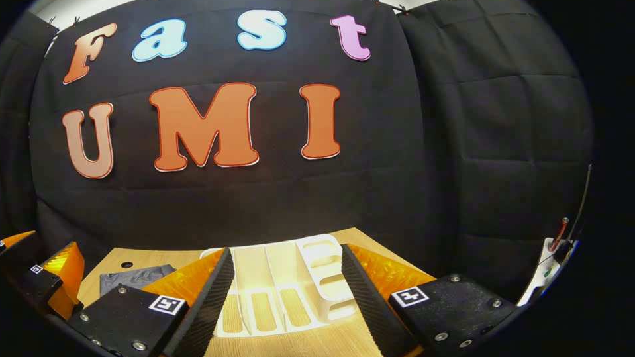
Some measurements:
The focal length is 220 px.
Q1. I'm wondering how far the point at x=283, y=294 is from the spot at x=452, y=197. [inches] Number only.
A1. 36.9

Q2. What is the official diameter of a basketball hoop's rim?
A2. A standard basketball rim is 18 inches, or about 46 centimetres, in diameter.

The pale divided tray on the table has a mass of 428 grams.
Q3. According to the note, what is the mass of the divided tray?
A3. 428 grams

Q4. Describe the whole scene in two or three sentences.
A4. A gripper with orange and black fingers reaches over a light wooden table holding a pale tray with several compartments, with a folded dark grey item to its left. Behind the table hangs a black cloth backdrop decorated with large colourful letters.

Q5. What is the distance between the camera and the point at x=283, y=294 in inches? Number only.
A5. 20.0

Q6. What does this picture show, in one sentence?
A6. It shows a gripper's view of a wooden table with a divided, pale tray on it, in front of a black curtain with big letters.

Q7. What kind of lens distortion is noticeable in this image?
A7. Wide-angle, fisheye-style distortion

